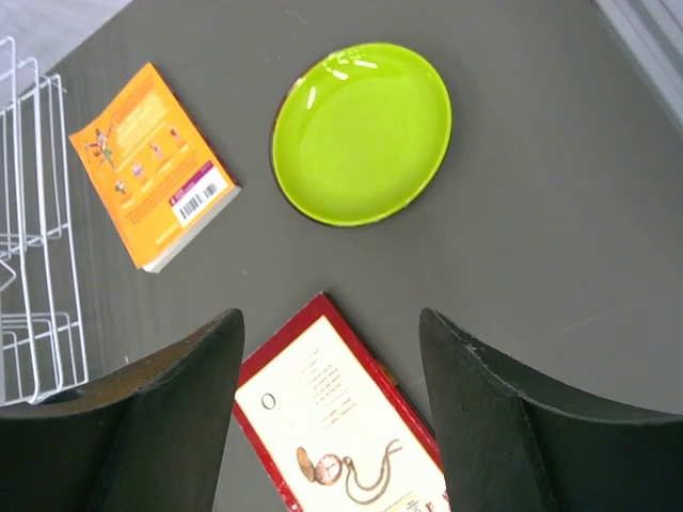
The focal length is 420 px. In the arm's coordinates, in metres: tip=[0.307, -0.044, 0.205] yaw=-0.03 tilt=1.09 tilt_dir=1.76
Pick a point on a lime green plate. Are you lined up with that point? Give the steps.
Lime green plate: at (363, 130)
Going straight down, the gripper lands at: (428, 325)
Error right in the picture ≈ -0.045 m
Error up in the picture ≈ 0.160 m
Picture right, in the arm's axes = (cos(yaw), sin(yaw)) = (cos(-0.03), sin(-0.03)) = (1.000, -0.030)
Picture up, in the arm's axes = (-sin(yaw), cos(yaw)) = (0.030, 1.000)
Move = error right · picture right + error up · picture up = -0.045 · (1.000, -0.030) + 0.160 · (0.030, 1.000) = (-0.040, 0.161) m
New position = tip + move = (0.307, -0.044) + (-0.040, 0.161) = (0.267, 0.117) m
Distance to move = √((-0.040)² + 0.161²) = 0.166 m
Lined up (within 0.02 m)? 0.166 ≥ 0.02, so no
